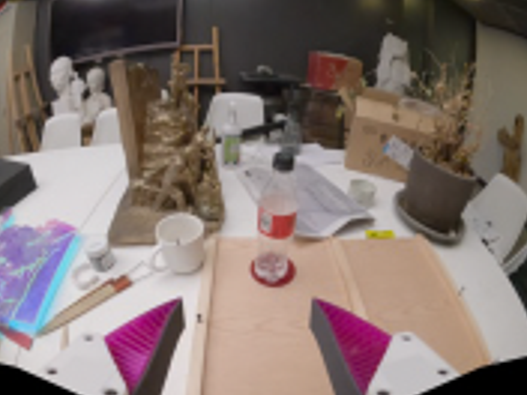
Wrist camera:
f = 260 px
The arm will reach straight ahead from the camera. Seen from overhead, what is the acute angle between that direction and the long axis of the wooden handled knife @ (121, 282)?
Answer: 38 degrees
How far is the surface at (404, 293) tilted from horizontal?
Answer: 0 degrees
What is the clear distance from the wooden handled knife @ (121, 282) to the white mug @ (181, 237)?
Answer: 44 millimeters
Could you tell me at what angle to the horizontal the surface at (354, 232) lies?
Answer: 0 degrees
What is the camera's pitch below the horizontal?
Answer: 31 degrees
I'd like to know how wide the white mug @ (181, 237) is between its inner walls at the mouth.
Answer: 83 millimeters
